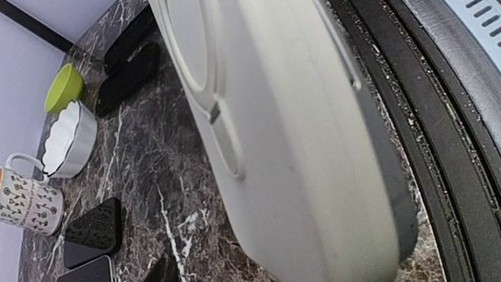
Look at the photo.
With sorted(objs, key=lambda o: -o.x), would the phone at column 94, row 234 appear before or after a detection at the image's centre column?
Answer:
after
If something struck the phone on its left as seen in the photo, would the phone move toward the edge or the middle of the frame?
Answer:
the middle
